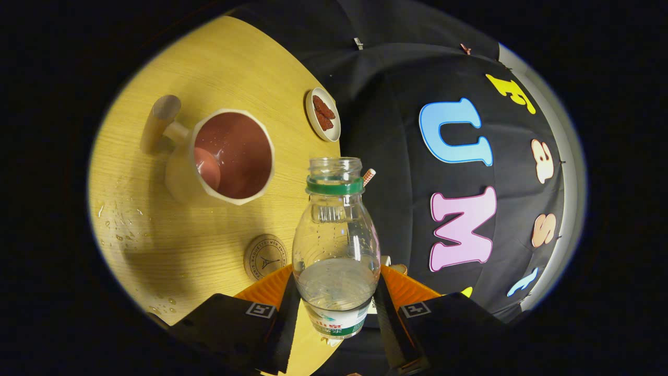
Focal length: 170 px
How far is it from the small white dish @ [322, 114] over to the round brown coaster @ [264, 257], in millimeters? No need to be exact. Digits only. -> 498
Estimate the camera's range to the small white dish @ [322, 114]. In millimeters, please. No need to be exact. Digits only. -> 504
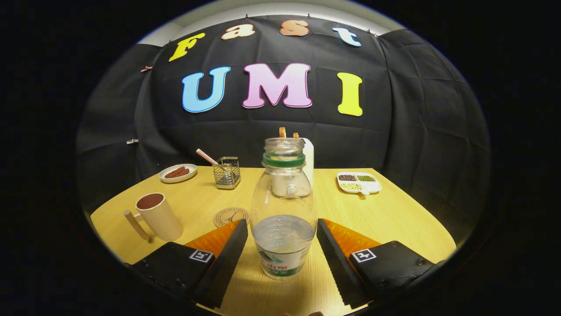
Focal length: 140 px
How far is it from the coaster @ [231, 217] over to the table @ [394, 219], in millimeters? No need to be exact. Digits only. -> 397
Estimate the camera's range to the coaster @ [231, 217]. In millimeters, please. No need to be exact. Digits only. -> 290
